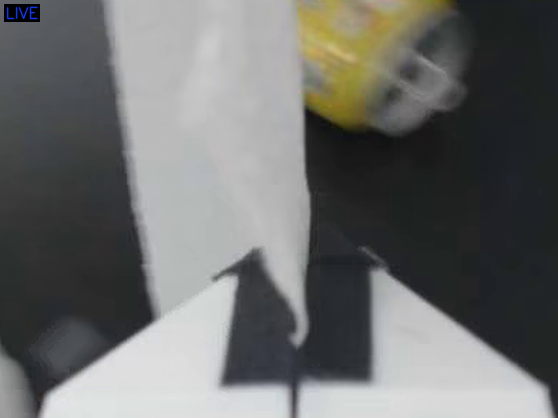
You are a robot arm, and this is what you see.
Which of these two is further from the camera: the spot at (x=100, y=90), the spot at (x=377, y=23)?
the spot at (x=100, y=90)

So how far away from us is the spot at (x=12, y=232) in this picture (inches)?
approx. 15.2 inches

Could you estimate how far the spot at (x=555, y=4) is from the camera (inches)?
approx. 15.8 inches

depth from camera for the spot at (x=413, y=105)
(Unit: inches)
approx. 14.5 inches

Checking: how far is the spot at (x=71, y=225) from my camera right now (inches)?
approx. 15.0 inches

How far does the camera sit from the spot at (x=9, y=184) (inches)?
approx. 15.9 inches

